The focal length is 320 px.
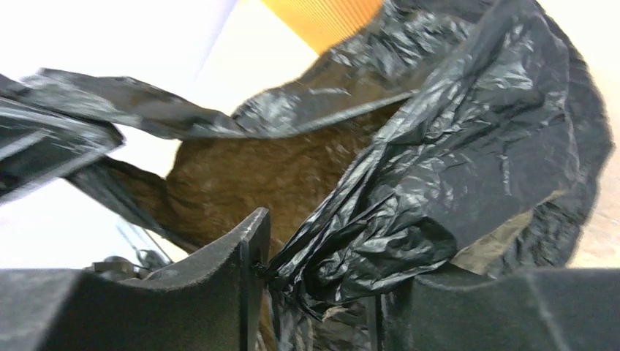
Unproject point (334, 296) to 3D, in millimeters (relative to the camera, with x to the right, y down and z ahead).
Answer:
(5, 34, 93)

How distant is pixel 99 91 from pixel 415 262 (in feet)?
0.667

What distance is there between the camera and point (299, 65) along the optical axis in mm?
592

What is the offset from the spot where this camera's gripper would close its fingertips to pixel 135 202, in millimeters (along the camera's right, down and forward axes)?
(-123, -11, 70)

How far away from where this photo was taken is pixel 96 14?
61.3 centimetres

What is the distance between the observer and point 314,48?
1.676 feet

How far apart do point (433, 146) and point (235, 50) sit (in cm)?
70.5

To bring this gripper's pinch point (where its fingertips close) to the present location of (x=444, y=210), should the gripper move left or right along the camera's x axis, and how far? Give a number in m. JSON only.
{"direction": "right", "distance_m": 0.038}

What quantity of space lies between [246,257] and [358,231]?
0.118 ft

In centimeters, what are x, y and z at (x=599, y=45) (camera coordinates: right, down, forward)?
(31.6, -15.0, 35.0)

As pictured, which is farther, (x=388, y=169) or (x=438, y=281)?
(x=388, y=169)

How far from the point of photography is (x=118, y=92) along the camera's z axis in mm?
198

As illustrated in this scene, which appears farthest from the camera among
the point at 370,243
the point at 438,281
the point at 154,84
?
the point at 154,84

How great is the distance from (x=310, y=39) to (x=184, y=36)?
0.419m

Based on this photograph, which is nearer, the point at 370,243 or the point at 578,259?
the point at 370,243

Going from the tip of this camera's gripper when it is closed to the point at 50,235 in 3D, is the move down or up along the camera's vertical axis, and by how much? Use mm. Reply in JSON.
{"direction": "down", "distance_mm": 97}

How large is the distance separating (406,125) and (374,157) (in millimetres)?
16

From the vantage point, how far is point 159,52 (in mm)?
717

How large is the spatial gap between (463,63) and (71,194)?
0.847m

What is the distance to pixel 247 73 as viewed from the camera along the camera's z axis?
669 millimetres

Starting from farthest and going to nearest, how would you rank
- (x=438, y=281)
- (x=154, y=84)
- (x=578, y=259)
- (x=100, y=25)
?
(x=154, y=84), (x=100, y=25), (x=578, y=259), (x=438, y=281)

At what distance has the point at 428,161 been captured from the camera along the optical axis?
100 mm

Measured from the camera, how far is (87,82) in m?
0.189

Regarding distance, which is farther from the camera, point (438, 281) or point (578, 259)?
point (578, 259)

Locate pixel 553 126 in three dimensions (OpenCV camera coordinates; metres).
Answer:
(0.080, -0.018, 0.106)

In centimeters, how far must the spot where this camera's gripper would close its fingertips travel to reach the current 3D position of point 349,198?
5.3

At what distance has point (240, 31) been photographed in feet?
2.376
